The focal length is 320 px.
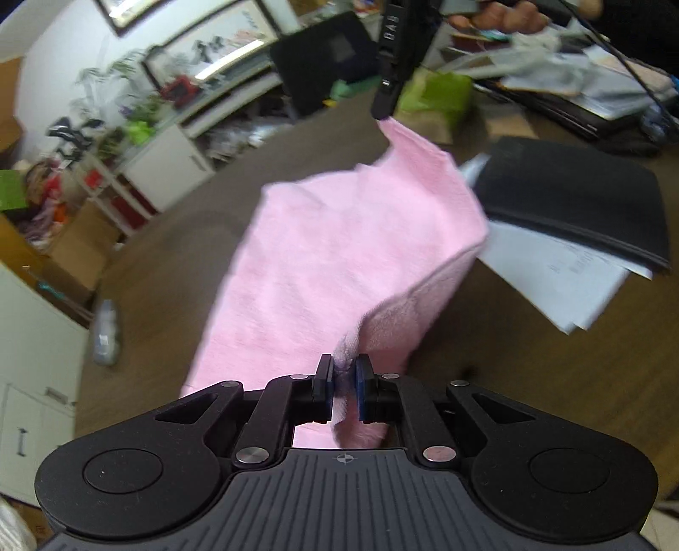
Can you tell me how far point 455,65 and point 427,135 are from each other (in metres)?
0.324

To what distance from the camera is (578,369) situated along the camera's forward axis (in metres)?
0.172

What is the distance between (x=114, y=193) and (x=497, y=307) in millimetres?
1747

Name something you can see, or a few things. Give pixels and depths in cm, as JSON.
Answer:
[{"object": "papers", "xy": [565, 271], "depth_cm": 21.4}]

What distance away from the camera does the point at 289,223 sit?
1.267 feet

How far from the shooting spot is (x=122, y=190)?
117.4 centimetres

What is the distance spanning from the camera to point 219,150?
1375 mm

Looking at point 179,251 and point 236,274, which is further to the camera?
point 179,251

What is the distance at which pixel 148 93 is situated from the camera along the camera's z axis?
1331 millimetres

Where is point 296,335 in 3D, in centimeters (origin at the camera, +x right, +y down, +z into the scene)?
(-4.6, 4.4, 28.1)

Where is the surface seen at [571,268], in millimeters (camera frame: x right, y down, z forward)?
(183, -15, 212)

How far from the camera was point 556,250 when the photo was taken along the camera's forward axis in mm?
227

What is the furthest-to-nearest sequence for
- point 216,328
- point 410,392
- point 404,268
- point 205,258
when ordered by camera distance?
1. point 205,258
2. point 216,328
3. point 404,268
4. point 410,392

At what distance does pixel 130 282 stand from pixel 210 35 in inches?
65.77

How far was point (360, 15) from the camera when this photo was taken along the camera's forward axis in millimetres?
1204

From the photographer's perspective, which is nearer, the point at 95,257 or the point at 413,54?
the point at 413,54

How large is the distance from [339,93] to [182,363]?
1.123 metres

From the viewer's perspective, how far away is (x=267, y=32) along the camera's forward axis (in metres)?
1.349
